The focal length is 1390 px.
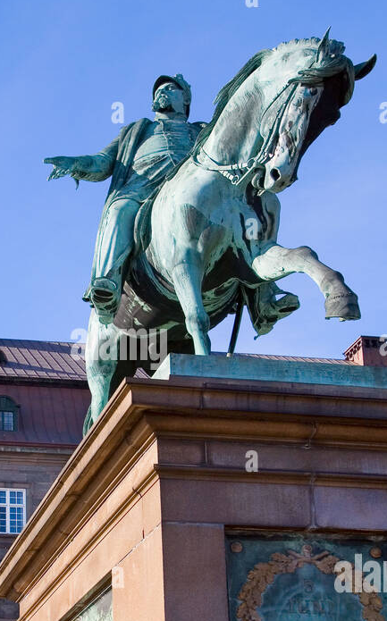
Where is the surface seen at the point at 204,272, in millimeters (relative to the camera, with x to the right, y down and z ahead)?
(70, -255, 9311)

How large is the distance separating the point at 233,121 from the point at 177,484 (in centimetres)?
287

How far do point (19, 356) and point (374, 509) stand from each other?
1644 inches

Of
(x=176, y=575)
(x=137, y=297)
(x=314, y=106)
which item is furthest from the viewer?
(x=137, y=297)

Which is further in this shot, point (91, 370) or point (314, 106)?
point (91, 370)

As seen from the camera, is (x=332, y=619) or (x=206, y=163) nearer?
(x=332, y=619)

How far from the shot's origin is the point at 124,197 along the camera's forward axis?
33.6 feet

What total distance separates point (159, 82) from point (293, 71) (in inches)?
95.6

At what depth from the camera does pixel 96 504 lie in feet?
29.4

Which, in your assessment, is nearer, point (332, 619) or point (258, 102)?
point (332, 619)

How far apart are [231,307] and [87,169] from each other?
1498 millimetres

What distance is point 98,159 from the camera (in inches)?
410

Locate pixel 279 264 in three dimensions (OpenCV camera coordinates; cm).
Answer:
(55, -29, 897)

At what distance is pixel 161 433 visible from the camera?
7.55 m

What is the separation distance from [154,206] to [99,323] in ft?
3.94

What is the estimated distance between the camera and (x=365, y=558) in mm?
7752

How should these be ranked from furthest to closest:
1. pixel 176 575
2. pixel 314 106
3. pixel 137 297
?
pixel 137 297 → pixel 314 106 → pixel 176 575

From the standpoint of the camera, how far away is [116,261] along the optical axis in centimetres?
994

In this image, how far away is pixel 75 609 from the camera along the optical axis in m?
9.57

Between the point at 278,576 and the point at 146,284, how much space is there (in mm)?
3123

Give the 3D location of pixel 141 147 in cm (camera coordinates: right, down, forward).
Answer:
(-40, -124, 1067)

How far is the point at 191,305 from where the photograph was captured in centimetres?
898

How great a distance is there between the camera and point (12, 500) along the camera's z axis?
1688 inches
